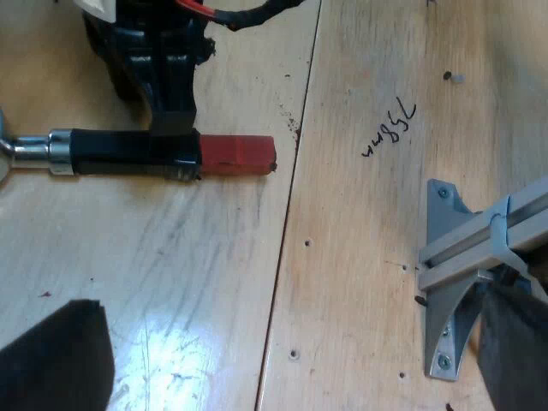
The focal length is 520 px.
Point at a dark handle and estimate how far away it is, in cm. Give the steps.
Pixel: (98, 151)
Edges: (71, 154), (199, 155)
Apparent span = √((199 - 71)² + (155 - 154)²) = 128 px
True span ≈ 7.1 cm
Depth = focal length · true span / apparent span = 520 · 7.1 / 128 = 28.8 cm
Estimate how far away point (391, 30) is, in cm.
43.4
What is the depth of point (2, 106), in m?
0.311
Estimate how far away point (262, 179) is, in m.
0.345
